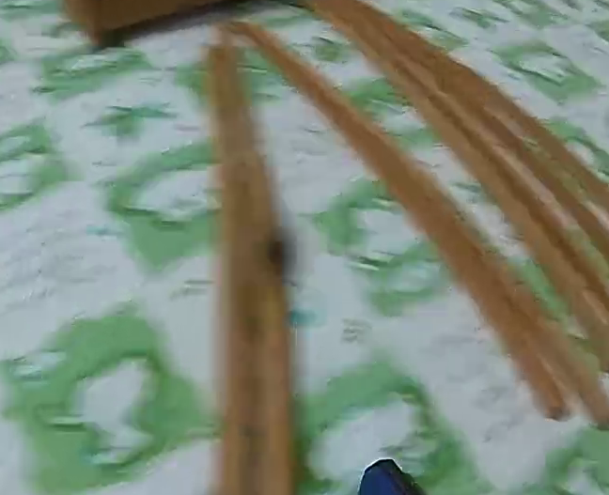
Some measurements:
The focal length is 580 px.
<question>How far back from the lens is the spot at (75, 75)? [inches]</question>
<answer>8.6 inches</answer>
<question>I want to know how far the spot at (452, 154) is from the camera. [inches]</question>
<answer>7.7 inches</answer>
<question>What distance is there between the spot at (413, 475) and the spot at (452, 154)? [inches]</question>
<answer>4.5 inches</answer>
